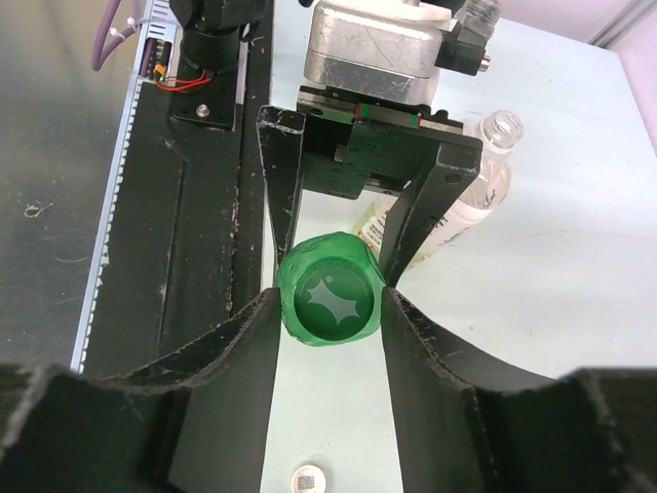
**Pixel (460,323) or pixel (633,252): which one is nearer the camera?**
pixel (460,323)

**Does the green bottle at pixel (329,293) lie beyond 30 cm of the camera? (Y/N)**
N

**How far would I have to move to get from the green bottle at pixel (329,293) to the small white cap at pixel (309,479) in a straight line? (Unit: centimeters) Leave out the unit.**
27.2

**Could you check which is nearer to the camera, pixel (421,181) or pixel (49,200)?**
pixel (421,181)

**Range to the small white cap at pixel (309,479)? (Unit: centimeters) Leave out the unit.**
36.5

